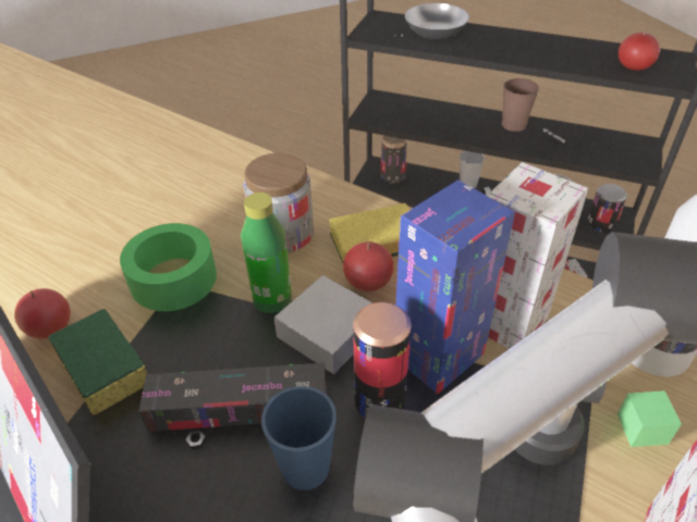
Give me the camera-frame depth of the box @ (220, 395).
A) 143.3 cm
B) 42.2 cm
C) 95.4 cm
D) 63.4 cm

D

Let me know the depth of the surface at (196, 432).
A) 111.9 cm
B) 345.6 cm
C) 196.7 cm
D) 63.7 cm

D

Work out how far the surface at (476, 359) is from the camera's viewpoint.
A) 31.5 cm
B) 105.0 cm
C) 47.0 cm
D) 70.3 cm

D

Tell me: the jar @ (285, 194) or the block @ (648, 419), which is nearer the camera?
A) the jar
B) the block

B

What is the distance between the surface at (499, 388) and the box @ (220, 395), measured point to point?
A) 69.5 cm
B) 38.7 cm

B

